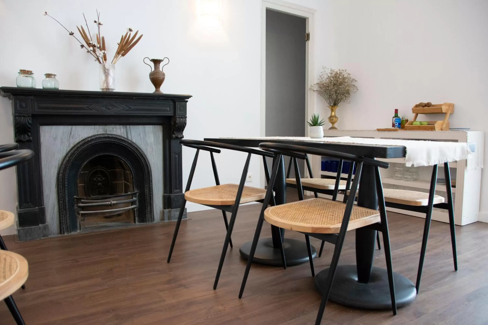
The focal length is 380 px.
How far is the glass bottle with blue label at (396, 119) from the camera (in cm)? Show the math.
Opposite edges: (396, 108), (396, 128)
Physical size ≈ 19.7 cm
Apparent size = 128 - 108 = 20 px
Depth = focal length * physical size / apparent size = 380 * 19.7 / 20 = 374.3 cm
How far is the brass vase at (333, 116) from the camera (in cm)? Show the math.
Opposite edges: (333, 105), (333, 129)
Physical size ≈ 29.1 cm
Apparent size = 129 - 105 = 24 px
Depth = focal length * physical size / apparent size = 380 * 29.1 / 24 = 460.8 cm
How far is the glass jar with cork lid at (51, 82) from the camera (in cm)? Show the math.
Opposite edges: (42, 82), (58, 82)
Physical size ≈ 12.5 cm
Apparent size = 58 - 42 = 16 px
Depth = focal length * physical size / apparent size = 380 * 12.5 / 16 = 296.9 cm
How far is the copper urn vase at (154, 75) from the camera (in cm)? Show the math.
Opposite edges: (156, 58), (156, 93)
Physical size ≈ 29.6 cm
Apparent size = 93 - 58 = 35 px
Depth = focal length * physical size / apparent size = 380 * 29.6 / 35 = 321.4 cm
